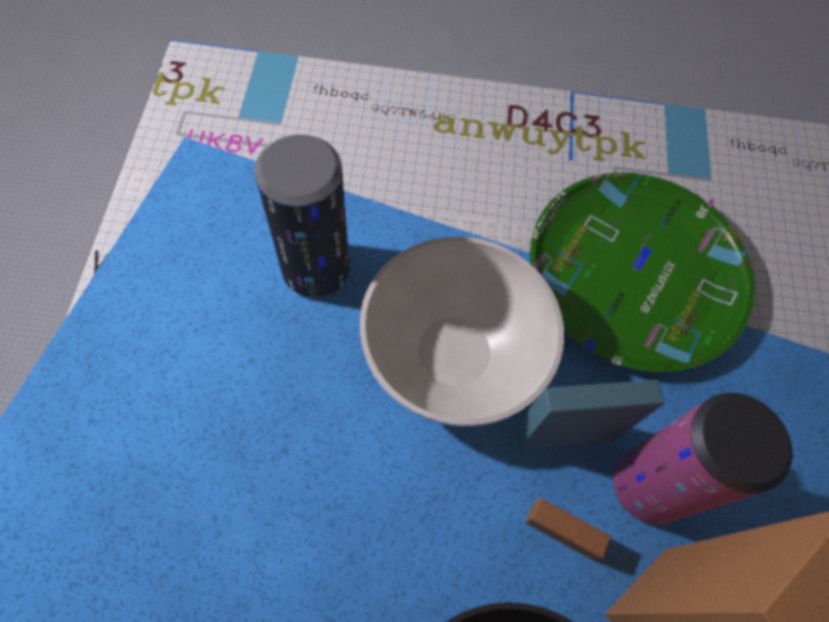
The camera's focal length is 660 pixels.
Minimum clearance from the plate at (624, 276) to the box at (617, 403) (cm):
3.9
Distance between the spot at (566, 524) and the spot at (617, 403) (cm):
9.5
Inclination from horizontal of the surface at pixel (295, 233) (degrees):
90
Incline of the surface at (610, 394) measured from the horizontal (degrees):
0
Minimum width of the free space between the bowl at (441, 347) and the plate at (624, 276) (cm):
1.8
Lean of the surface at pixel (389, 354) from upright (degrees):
46
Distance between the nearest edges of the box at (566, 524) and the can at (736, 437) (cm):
2.6
